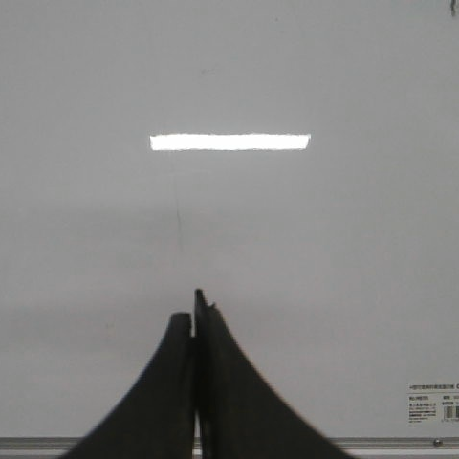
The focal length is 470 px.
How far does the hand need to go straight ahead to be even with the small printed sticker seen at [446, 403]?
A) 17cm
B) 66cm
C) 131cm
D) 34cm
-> A
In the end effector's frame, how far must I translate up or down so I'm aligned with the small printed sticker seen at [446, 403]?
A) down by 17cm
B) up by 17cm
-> A
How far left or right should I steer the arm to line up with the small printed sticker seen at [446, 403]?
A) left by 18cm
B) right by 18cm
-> B
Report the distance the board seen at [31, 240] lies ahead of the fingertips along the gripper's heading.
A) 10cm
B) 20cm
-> B
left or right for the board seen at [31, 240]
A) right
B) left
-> B
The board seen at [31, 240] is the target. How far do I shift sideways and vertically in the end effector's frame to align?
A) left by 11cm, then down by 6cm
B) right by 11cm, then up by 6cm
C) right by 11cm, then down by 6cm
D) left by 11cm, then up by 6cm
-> A
